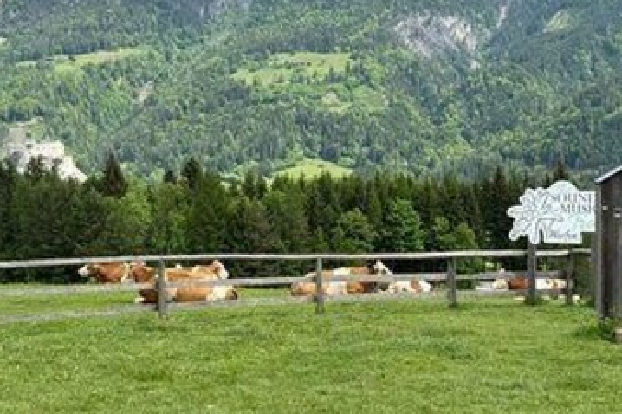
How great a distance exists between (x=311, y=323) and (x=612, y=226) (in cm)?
619

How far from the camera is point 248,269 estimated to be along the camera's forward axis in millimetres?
76202

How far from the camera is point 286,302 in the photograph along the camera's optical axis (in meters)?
23.6

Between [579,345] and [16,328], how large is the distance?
1083 centimetres

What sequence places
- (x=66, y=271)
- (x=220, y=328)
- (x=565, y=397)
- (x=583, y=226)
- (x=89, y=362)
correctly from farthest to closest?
(x=66, y=271)
(x=583, y=226)
(x=220, y=328)
(x=89, y=362)
(x=565, y=397)

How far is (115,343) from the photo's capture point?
695 inches

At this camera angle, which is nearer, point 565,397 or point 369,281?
point 565,397

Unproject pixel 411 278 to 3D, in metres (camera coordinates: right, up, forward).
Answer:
(2.62, -1.85, 25.99)

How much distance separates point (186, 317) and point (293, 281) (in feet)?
10.7

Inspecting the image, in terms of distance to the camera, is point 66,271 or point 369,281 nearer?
point 369,281

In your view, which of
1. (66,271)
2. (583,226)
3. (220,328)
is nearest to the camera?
(220,328)

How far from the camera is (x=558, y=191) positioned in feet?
78.2

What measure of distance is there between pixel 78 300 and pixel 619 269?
19154mm

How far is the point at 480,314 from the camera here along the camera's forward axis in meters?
22.3

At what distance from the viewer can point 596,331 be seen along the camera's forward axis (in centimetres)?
1802

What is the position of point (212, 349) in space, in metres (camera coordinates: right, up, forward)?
(-1.65, -2.38, 16.88)

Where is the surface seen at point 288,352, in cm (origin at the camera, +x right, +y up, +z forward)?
(-36, -236, 1631)

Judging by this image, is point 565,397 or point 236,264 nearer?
point 565,397

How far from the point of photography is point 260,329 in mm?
19122

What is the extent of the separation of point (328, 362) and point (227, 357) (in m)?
1.72

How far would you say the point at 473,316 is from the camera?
21.8 m

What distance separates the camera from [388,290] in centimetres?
3102

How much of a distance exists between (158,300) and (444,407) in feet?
34.8
